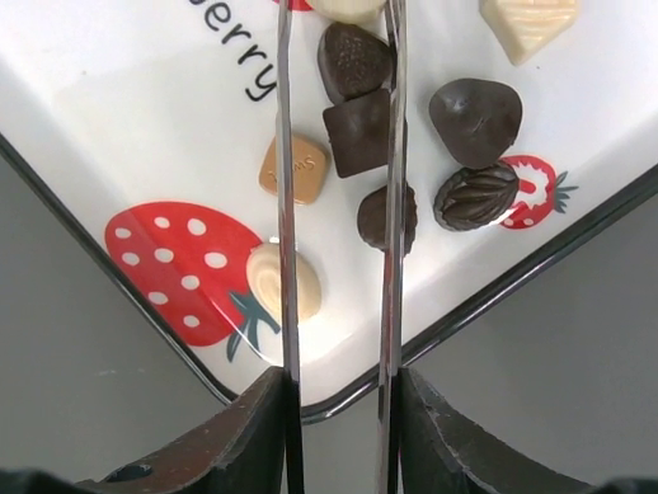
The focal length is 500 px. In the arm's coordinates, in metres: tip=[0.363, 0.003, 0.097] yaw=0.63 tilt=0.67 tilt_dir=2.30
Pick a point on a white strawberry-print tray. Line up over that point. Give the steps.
White strawberry-print tray: at (134, 107)
Where the gripper would land: (358, 320)
Gap right in the picture ≈ -0.096 m
Gap up in the picture ≈ 0.090 m
Picture right, in the arm's axes = (cos(yaw), sin(yaw)) = (cos(0.63), sin(0.63)) = (0.808, 0.589)
Picture up, in the arm's axes = (-sin(yaw), cos(yaw)) = (-0.589, 0.808)
Move = gap right * picture right + gap up * picture up = -0.096 * (0.808, 0.589) + 0.090 * (-0.589, 0.808) = (-0.131, 0.016) m
Target = tip + move = (0.363, 0.003) + (-0.131, 0.016) = (0.232, 0.019) m
Distance to move = sqrt((-0.131)^2 + 0.016^2) = 0.132 m
Already lined up (within 0.02 m)? 0.132 >= 0.02, so no
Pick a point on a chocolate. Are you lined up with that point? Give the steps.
Chocolate: at (475, 114)
Where the gripper would land: (358, 320)
Gap right in the picture ≈ 0.044 m
Gap up in the picture ≈ 0.084 m
Picture right, in the arm's axes = (cos(yaw), sin(yaw)) = (cos(0.63), sin(0.63)) = (0.808, 0.589)
Picture up, in the arm's axes = (-sin(yaw), cos(yaw)) = (-0.589, 0.808)
Move = gap right * picture right + gap up * picture up = 0.044 * (0.808, 0.589) + 0.084 * (-0.589, 0.808) = (-0.014, 0.094) m
Target = tip + move = (0.363, 0.003) + (-0.014, 0.094) = (0.349, 0.097) m
Distance to move = sqrt((-0.014)^2 + 0.094^2) = 0.095 m
Lined up (within 0.02 m)? 0.095 >= 0.02, so no
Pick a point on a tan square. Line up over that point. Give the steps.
Tan square: at (309, 158)
Where the gripper would land: (358, 320)
Gap right in the picture ≈ -0.021 m
Gap up in the picture ≈ 0.068 m
Picture right, in the arm's axes = (cos(yaw), sin(yaw)) = (cos(0.63), sin(0.63)) = (0.808, 0.589)
Picture up, in the arm's axes = (-sin(yaw), cos(yaw)) = (-0.589, 0.808)
Move = gap right * picture right + gap up * picture up = -0.021 * (0.808, 0.589) + 0.068 * (-0.589, 0.808) = (-0.057, 0.043) m
Target = tip + move = (0.363, 0.003) + (-0.057, 0.043) = (0.306, 0.046) m
Distance to move = sqrt((-0.057)^2 + 0.043^2) = 0.071 m
Already lined up (within 0.02 m)? 0.071 >= 0.02, so no
